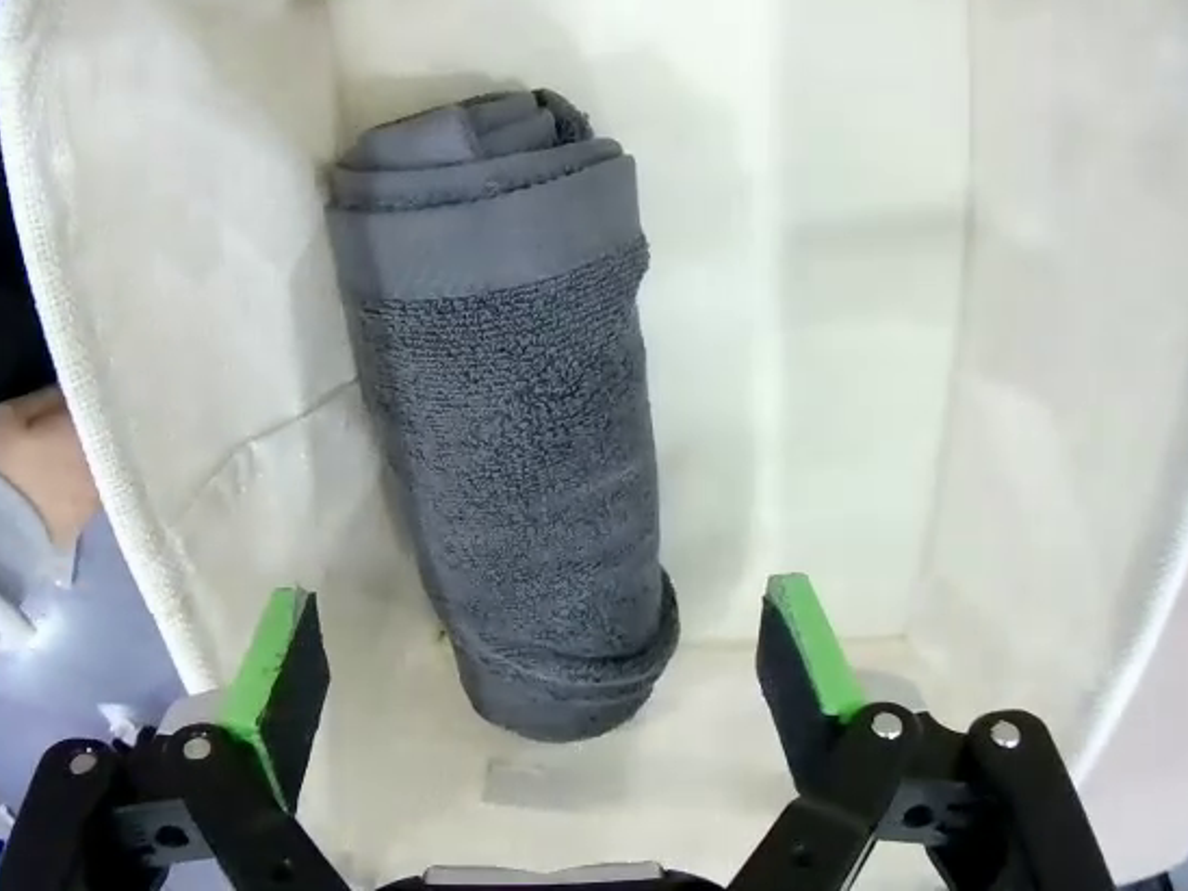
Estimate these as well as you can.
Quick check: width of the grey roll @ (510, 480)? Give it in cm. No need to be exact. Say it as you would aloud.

Eight centimetres

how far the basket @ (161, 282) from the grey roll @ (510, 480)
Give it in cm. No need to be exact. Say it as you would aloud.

Ten centimetres

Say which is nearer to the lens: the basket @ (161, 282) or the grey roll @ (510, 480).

The basket

